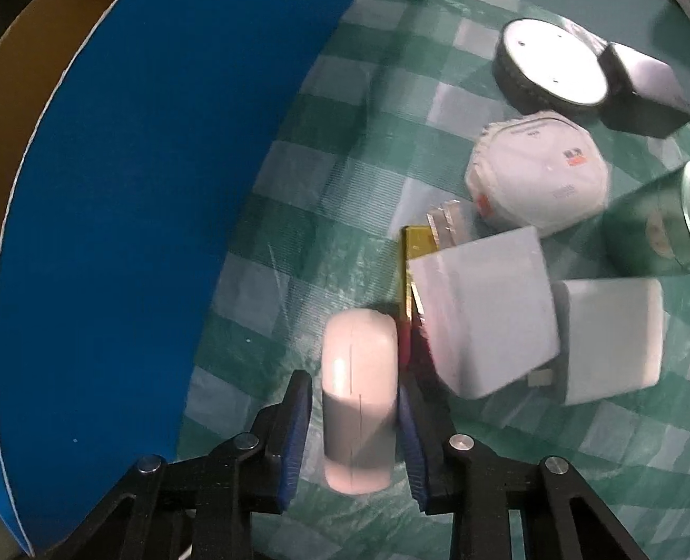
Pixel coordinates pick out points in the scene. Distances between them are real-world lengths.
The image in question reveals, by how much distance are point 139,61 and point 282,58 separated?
0.071 metres

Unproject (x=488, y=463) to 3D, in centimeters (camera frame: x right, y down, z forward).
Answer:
(3.4, 4.3, 6.2)

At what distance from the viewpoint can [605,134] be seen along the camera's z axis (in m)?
0.107

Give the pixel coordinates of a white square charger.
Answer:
(484, 316)

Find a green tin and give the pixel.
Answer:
(680, 221)

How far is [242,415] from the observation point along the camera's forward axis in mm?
125

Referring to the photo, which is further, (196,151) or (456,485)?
(196,151)

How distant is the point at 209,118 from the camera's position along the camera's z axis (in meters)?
0.085

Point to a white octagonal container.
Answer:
[538,174]

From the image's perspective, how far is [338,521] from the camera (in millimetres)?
114

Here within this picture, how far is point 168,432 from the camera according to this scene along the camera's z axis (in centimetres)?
12.1

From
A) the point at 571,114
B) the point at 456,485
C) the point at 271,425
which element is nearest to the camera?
the point at 456,485

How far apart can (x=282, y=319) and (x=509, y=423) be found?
102 mm

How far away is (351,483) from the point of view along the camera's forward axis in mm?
94

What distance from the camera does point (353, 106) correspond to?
123 millimetres

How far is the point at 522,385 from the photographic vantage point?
11.2 centimetres

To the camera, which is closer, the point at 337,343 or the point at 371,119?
the point at 337,343

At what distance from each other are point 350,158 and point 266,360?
86 mm

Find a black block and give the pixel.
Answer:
(645, 96)

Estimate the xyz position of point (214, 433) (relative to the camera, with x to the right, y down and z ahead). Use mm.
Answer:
(-59, 68, 126)

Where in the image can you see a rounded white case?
[360, 396]

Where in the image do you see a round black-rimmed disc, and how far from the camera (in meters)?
(550, 64), 0.105 meters

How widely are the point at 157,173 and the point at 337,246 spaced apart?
69mm
